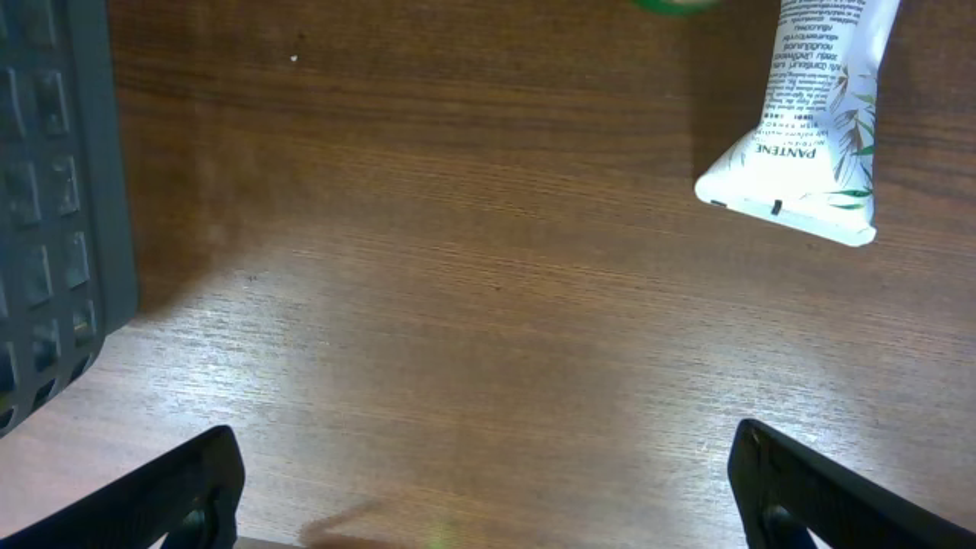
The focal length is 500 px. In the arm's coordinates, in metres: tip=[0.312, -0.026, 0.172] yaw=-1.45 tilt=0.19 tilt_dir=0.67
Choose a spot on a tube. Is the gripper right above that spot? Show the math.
Tube: at (790, 176)
Where the gripper would land: (521, 240)
Gap right in the image ~ 0.114 m
Gap up in the image ~ 0.042 m
Image right, in the arm's axes = (cos(yaw), sin(yaw)) = (cos(-1.45), sin(-1.45)) = (0.121, -0.993)
Image up, in the arm's axes = (-sin(yaw), cos(yaw)) = (0.993, 0.121)
Move = gap right * image right + gap up * image up = 0.114 * (0.121, -0.993) + 0.042 * (0.993, 0.121) = (0.056, -0.108) m
New position = tip + move = (0.312, -0.026) + (0.056, -0.108) = (0.368, -0.134) m
Distance to move = sqrt(0.056**2 + (-0.108)**2) = 0.122 m
Lined up (within 0.02 m)? 0.122 >= 0.02, so no
